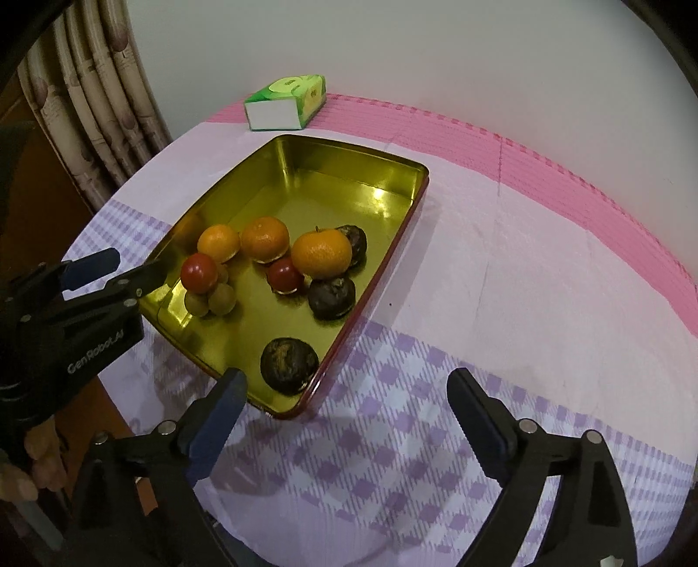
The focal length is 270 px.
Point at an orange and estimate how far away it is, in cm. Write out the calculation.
Pixel: (321, 254)
Opposite edges: (291, 254), (351, 254)
Apparent span = 351 − 291 = 60 px
True span ≈ 4.2 cm
Depth = focal length × true span / apparent span = 270 × 4.2 / 60 = 18.9 cm
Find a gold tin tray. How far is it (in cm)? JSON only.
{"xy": [306, 182], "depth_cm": 28.1}
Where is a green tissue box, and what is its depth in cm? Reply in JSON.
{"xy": [284, 105], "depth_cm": 31.8}
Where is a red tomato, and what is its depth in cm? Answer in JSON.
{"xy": [200, 270], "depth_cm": 17.5}
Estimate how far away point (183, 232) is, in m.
0.20
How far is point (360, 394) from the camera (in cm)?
17.5
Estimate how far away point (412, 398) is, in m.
0.17
